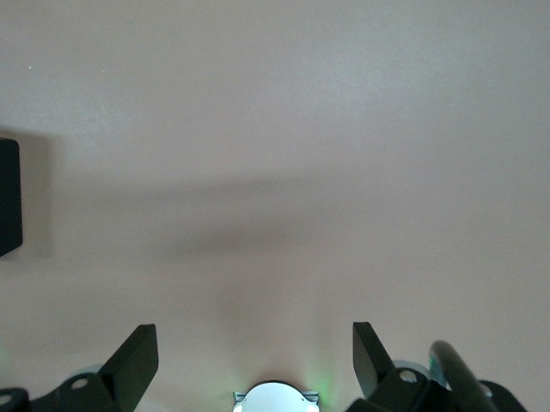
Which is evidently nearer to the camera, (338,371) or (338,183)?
(338,183)

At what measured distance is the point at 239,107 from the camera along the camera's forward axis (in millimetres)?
582

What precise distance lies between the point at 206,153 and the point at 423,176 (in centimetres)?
38.9

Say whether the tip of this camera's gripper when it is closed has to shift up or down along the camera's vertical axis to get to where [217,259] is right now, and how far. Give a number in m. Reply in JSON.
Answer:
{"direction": "down", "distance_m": 0.044}

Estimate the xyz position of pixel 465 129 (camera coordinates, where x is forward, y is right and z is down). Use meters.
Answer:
(0.556, 0.317, -0.132)

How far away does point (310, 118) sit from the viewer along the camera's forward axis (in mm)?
575

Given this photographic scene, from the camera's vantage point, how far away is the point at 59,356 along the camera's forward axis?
0.759m

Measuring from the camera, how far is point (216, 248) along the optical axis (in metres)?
0.654

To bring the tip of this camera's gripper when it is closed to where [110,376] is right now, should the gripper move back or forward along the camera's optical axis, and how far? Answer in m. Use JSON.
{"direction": "back", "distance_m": 0.051}

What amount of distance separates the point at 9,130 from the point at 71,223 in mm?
209

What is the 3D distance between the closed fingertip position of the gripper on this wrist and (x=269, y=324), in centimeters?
55.2

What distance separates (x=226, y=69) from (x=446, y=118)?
381mm

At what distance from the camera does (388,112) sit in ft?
1.840

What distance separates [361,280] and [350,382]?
240 mm

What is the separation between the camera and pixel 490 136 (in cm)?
55.5

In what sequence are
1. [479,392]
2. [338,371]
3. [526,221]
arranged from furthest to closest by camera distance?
[338,371] > [526,221] > [479,392]

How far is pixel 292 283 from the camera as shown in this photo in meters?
0.657

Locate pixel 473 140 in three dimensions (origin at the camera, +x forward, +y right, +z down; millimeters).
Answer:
(559, 333, -114)

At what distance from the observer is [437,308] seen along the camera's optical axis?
642 millimetres

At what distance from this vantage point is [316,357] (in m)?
0.695

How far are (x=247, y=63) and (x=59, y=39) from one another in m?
0.339

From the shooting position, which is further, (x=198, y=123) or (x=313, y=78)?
(x=198, y=123)

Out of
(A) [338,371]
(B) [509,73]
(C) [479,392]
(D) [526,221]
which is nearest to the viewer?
(C) [479,392]

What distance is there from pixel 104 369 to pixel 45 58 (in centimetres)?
67.7

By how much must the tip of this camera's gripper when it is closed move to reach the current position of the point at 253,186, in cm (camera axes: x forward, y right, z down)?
(45.2, -3.2, -9.8)

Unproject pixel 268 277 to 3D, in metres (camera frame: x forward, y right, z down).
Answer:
(0.659, -0.017, 0.139)

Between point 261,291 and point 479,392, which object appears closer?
point 479,392
